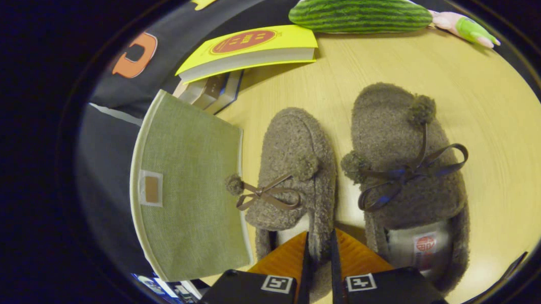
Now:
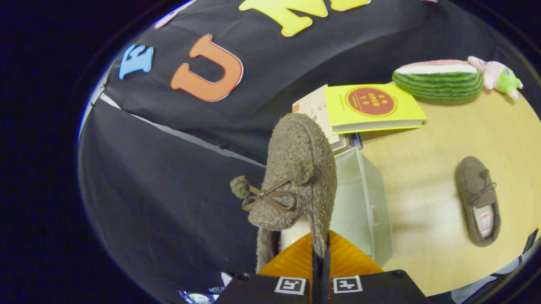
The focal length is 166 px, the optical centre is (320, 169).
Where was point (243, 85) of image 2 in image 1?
[156, 58]
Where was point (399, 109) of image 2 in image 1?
[272, 41]
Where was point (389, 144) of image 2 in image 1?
[261, 92]
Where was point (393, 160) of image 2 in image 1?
[258, 112]
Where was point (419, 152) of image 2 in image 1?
[296, 95]
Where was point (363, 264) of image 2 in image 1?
on the gripper
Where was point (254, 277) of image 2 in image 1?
on the gripper
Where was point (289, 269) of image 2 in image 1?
on the gripper
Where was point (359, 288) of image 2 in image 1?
on the gripper
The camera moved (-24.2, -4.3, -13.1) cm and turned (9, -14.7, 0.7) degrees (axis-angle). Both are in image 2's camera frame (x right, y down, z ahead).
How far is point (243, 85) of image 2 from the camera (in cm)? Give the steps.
In image 1: (156, 58)
Lens distortion: too large to triangulate
Estimated depth ≈ 54.6 cm
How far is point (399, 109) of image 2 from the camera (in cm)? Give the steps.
In image 1: (272, 41)
Lens distortion: too large to triangulate
Estimated depth ≈ 39.0 cm
